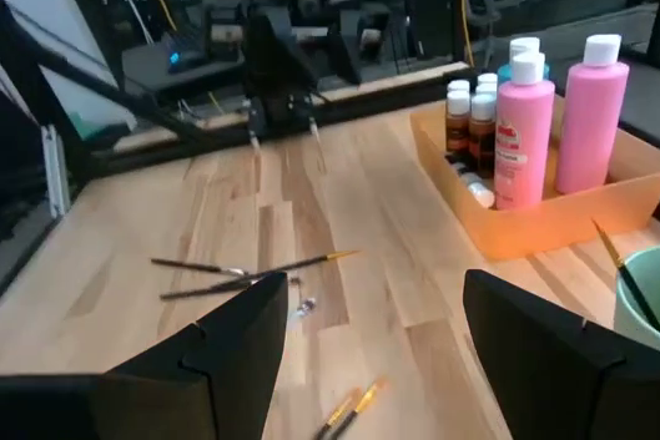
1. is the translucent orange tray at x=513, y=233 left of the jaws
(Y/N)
N
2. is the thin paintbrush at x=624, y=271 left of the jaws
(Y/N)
N
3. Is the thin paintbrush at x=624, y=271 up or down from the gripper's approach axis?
The gripper should go down.
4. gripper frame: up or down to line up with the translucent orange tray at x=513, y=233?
You'd move down.
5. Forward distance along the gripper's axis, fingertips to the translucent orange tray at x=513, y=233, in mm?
241 mm.
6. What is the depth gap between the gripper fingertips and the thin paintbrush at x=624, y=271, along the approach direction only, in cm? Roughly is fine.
Still 10 cm.
